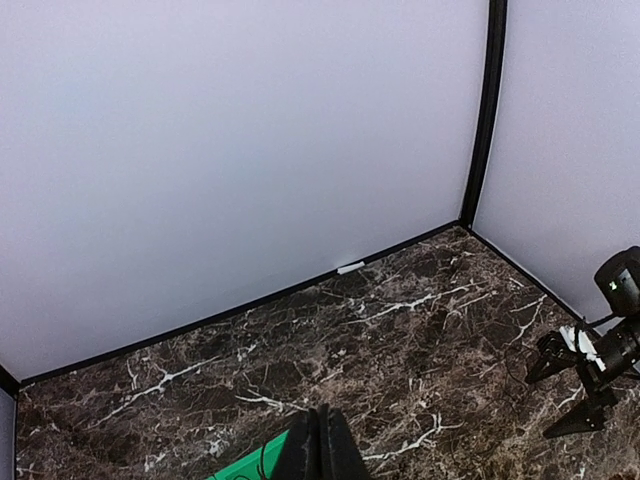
Relative to the camera, pixel x=367, y=456 sits at a depth of 418 mm.
For pixel x=139, y=453 versus pixel x=206, y=308, closer to the camera is pixel x=139, y=453.
The range from the camera to pixel x=117, y=421 is 459 mm.
